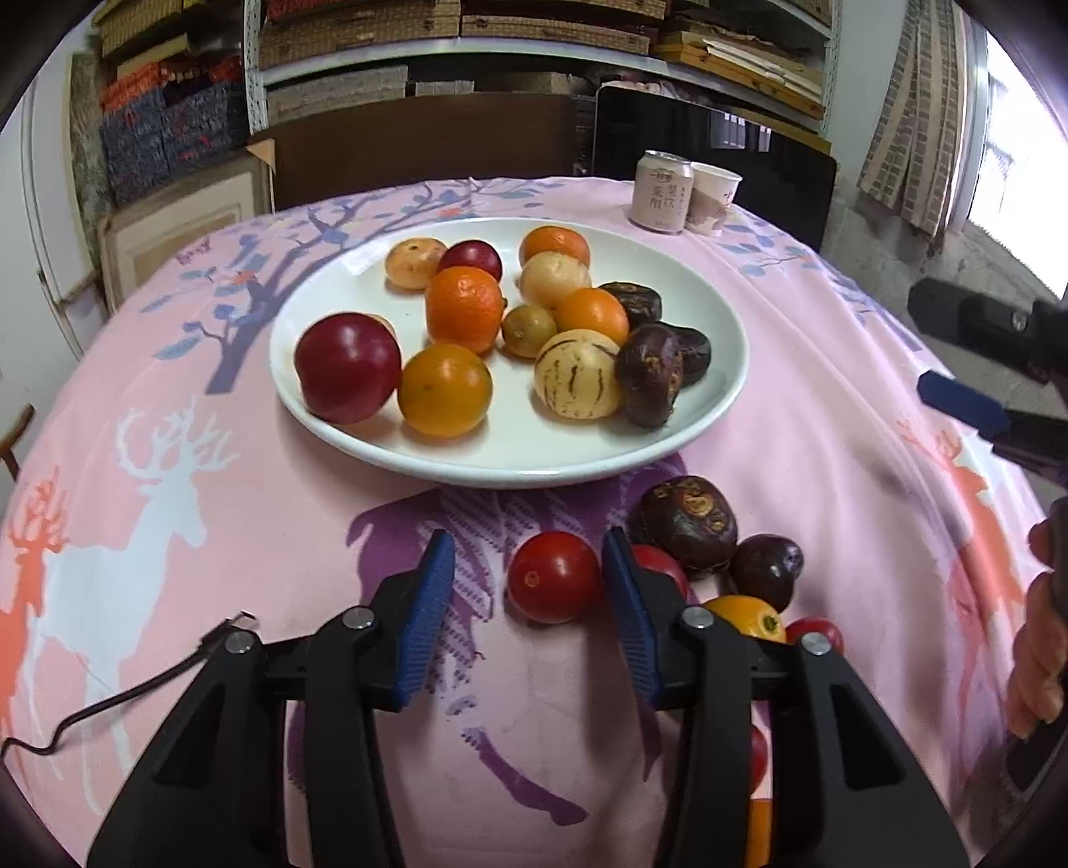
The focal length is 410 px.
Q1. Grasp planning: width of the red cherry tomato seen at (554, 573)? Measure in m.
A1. 0.028 m

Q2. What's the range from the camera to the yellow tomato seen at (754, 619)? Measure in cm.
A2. 9.6 cm

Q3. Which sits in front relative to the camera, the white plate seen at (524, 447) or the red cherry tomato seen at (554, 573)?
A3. the red cherry tomato

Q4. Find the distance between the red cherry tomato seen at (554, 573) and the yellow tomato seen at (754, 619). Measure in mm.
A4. 61 mm

